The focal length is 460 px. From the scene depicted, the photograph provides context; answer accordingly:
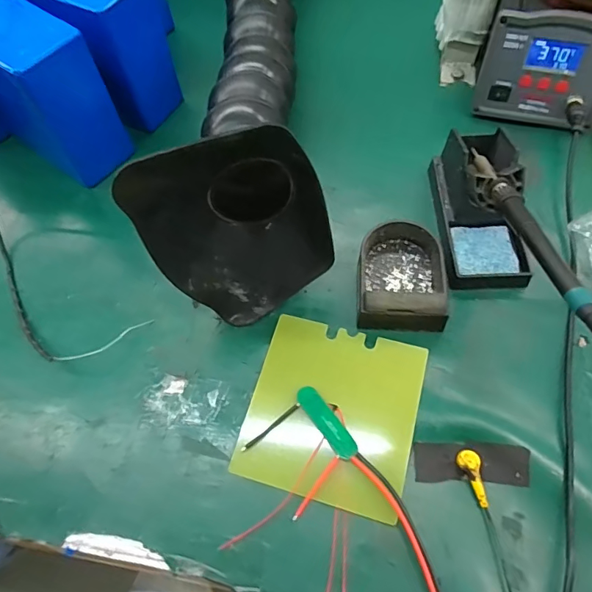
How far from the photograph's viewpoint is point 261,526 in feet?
1.13

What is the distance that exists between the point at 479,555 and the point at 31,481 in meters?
0.35

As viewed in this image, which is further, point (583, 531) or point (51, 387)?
point (51, 387)

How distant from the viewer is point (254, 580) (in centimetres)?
33.3

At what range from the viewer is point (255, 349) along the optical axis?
0.41 meters

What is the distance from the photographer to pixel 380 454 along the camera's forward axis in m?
0.36

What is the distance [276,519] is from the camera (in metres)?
0.35

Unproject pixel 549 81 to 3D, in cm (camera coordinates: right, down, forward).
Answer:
(26.8, -22.6, 49.1)

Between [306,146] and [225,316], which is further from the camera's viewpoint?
[306,146]

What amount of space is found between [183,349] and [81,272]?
0.470 feet

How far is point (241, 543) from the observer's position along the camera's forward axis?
1.123ft

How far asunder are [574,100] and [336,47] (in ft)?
0.93

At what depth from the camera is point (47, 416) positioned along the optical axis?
0.39 m

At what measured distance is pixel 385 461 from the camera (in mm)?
359

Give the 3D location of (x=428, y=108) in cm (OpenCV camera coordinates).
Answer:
(15.8, -22.4, 55.4)

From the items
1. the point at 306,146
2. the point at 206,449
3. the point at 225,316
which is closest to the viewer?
the point at 206,449

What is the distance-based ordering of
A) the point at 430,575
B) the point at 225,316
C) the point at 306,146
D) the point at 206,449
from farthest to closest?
the point at 306,146 → the point at 225,316 → the point at 206,449 → the point at 430,575

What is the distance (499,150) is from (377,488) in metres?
0.34

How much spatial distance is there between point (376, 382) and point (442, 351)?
66 mm

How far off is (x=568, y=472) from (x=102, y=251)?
0.46 metres

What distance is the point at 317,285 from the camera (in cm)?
44.6

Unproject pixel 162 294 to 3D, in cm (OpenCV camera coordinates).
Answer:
(-12.9, -0.2, 45.0)

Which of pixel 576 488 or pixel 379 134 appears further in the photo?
pixel 379 134
